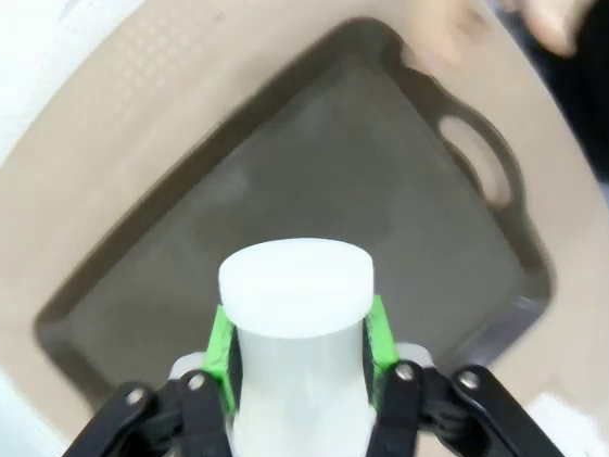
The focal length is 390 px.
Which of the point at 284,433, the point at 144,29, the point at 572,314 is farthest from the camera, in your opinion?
the point at 572,314

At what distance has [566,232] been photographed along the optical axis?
31.2 cm

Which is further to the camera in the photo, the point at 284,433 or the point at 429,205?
the point at 429,205

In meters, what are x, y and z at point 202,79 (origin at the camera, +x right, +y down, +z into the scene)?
(-0.077, -0.113, 0.278)

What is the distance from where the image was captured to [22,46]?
22.7cm

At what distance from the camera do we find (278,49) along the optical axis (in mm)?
276

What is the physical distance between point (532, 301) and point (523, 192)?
0.340ft

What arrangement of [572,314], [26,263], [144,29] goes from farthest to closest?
1. [572,314]
2. [26,263]
3. [144,29]

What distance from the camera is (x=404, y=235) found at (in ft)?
0.99

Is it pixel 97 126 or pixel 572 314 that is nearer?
pixel 97 126

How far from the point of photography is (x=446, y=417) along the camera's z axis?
9.5 centimetres

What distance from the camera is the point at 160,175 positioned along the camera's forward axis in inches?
11.41

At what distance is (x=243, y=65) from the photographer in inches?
10.93

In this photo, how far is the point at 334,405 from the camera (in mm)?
126

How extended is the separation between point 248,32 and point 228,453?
0.28m

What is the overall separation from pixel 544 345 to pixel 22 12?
1.881 ft

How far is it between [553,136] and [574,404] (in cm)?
30.3

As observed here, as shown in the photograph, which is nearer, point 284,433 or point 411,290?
point 284,433

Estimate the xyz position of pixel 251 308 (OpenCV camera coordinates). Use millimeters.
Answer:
(-16, 25, 119)

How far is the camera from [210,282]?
11.99 inches

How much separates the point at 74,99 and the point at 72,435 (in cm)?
34.1

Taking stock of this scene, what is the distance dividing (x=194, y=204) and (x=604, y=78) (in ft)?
1.34

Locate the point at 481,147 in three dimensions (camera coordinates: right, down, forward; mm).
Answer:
(136, -63, 278)
